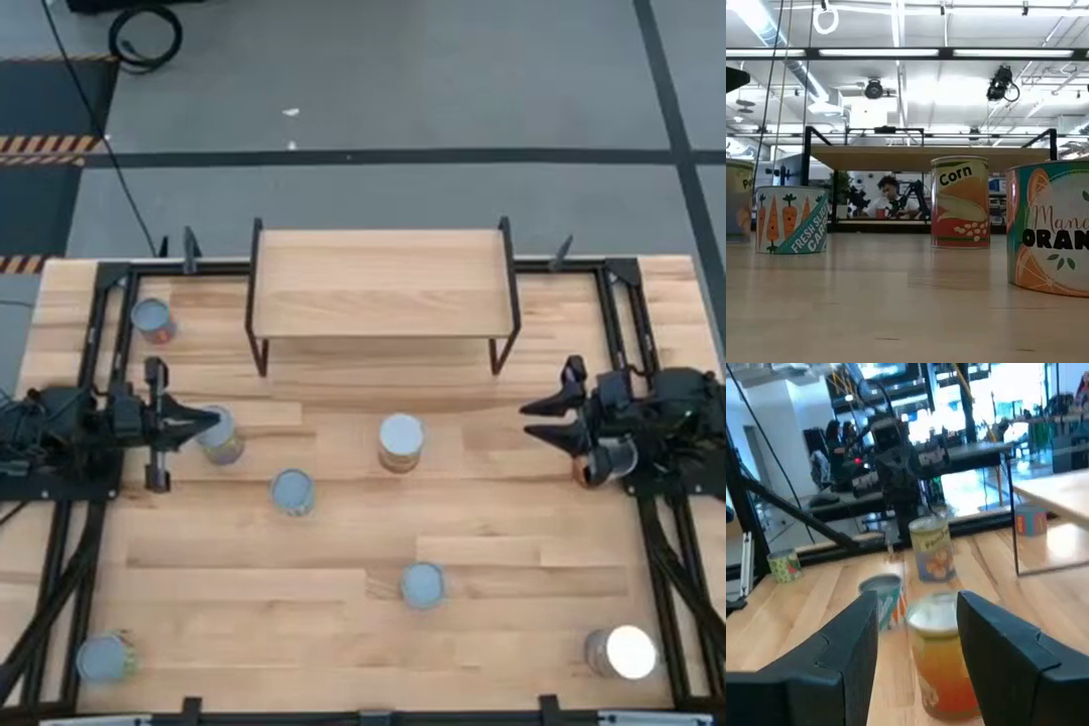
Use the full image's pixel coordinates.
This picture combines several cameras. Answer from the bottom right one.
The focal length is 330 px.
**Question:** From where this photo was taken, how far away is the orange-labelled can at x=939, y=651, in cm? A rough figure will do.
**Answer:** Around 27 centimetres

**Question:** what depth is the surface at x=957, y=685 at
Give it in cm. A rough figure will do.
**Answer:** Around 27 centimetres

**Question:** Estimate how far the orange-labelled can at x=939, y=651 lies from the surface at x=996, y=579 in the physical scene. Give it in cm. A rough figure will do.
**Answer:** Around 29 centimetres

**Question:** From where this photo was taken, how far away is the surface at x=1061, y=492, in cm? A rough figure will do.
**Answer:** Around 39 centimetres

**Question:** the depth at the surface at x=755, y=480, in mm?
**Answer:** Around 712 millimetres

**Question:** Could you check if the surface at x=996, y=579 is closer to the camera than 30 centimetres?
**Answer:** No

